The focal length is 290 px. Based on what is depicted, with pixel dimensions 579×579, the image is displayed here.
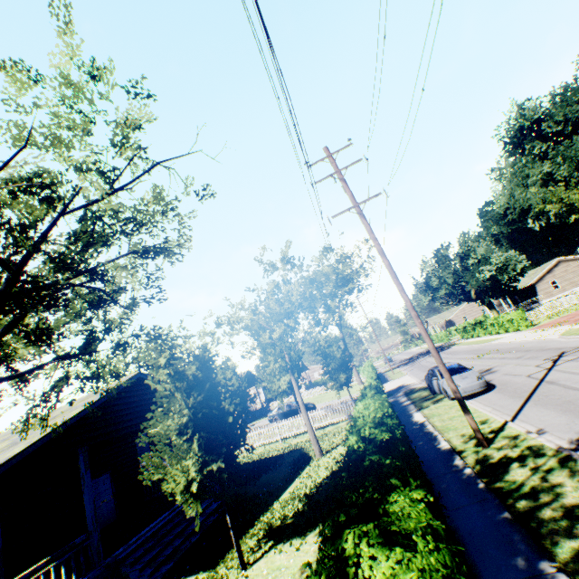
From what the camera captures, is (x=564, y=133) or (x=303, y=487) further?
(x=564, y=133)

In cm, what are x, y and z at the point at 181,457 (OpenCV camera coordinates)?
(-275, 426, 736)

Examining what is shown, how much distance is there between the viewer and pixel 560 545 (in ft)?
14.7

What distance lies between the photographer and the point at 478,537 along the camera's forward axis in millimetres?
5305

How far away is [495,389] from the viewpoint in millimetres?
14266

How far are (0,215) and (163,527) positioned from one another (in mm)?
12782

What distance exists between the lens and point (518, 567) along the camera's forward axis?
173 inches

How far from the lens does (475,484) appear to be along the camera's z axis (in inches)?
274

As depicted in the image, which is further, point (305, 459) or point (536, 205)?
point (536, 205)

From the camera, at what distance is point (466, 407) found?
347 inches

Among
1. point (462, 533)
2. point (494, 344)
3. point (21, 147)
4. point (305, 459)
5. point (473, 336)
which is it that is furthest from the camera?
point (473, 336)

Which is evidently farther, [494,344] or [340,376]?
[494,344]

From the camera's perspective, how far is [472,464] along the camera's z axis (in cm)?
790

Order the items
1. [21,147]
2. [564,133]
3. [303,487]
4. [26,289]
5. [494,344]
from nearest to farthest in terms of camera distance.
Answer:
[21,147], [26,289], [303,487], [494,344], [564,133]

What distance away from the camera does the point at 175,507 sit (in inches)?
467

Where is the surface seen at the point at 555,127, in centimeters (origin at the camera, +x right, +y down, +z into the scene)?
(5088, -3101, 5528)

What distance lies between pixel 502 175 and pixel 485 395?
2965 inches

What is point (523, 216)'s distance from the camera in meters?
60.0

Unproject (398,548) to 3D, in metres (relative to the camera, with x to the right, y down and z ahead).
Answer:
(0.99, 2.35, 2.62)

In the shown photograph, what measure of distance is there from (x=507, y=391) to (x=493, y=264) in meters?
30.4

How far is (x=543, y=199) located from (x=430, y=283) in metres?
36.7

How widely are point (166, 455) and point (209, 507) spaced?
6.75 m

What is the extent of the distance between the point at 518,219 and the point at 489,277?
124 ft
